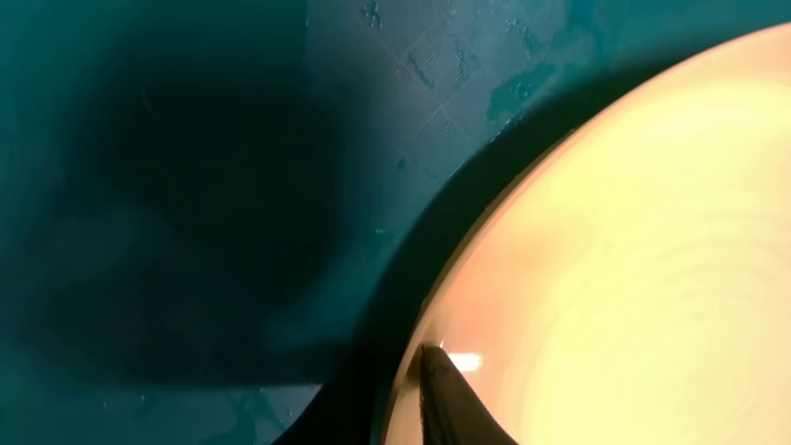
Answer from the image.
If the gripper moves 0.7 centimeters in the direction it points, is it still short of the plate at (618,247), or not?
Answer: Yes.
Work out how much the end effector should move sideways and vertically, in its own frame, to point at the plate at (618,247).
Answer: Right 5.6 centimeters and up 2.2 centimeters.
